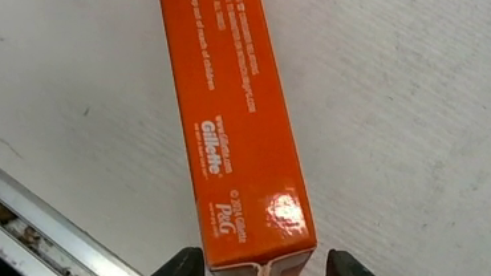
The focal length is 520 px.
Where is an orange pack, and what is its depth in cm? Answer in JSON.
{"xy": [258, 230], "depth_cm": 12.7}
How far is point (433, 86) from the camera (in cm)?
22.6
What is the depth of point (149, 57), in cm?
23.3
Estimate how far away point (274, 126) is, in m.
0.135
